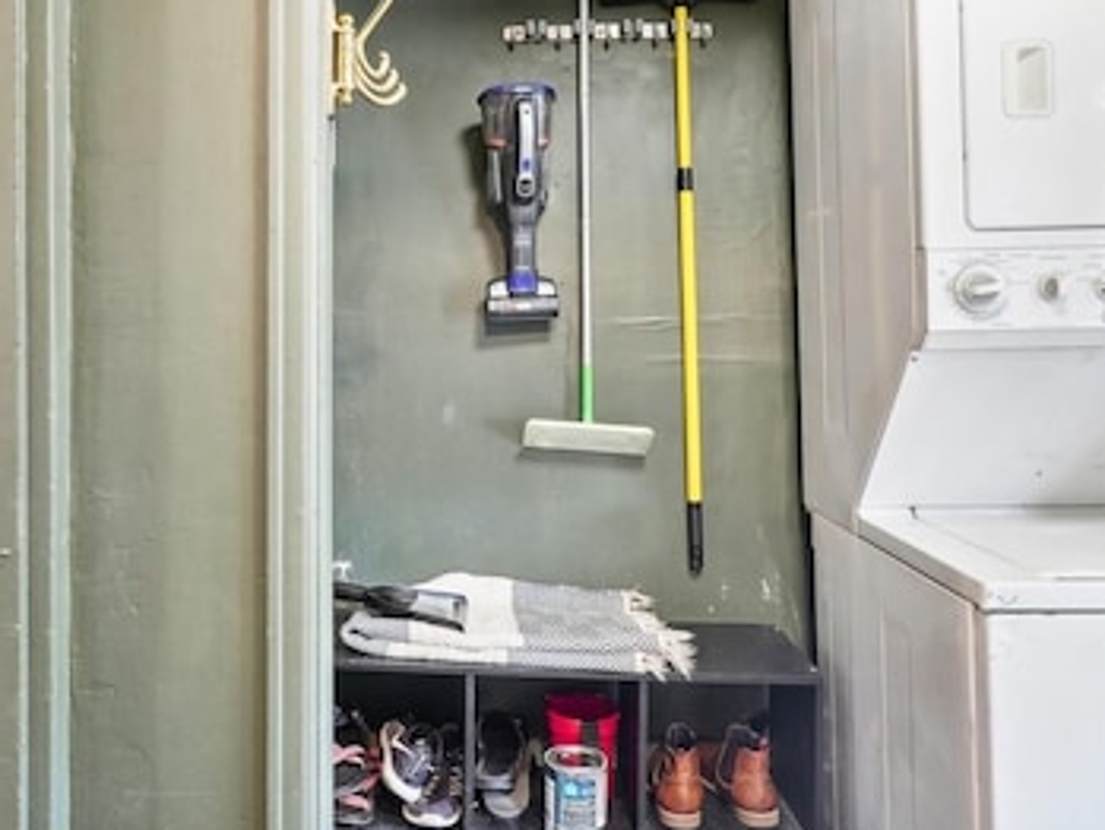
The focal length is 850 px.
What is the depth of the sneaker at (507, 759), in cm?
155.6
